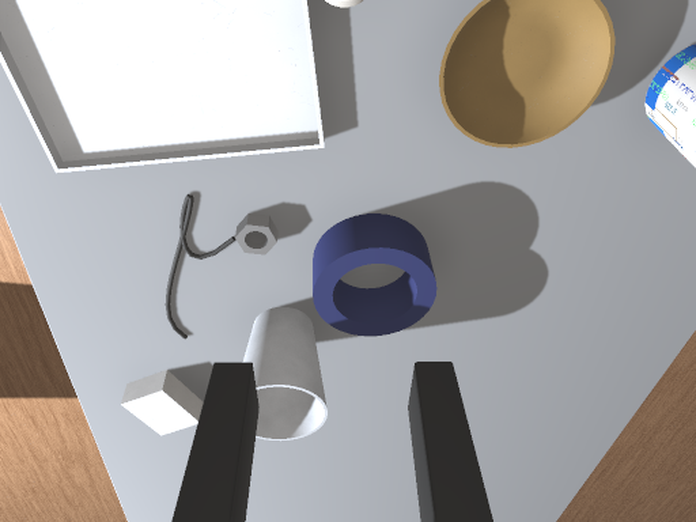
Tell me the sideways offset of the bowl at (525,68) relative to the end effector.
A. right by 14.0 cm
B. left by 14.0 cm
Answer: A
How far in front of the tool tip does the roll of tape at (378,302) sit along the approach axis, ignoring sideways offset?
A. 30.4 cm
B. 20.1 cm
Answer: A
How far do the arm's fingertips sit from the tray at (162,79)?
A. 34.8 cm
B. 16.3 cm
Answer: A
Looking down from my wrist, is the cup at (286,364) off to my left?
A. No
B. Yes
Answer: B
Would the gripper have to move left or right to meet the roll of tape at (378,302)?
A. left
B. right
Answer: B
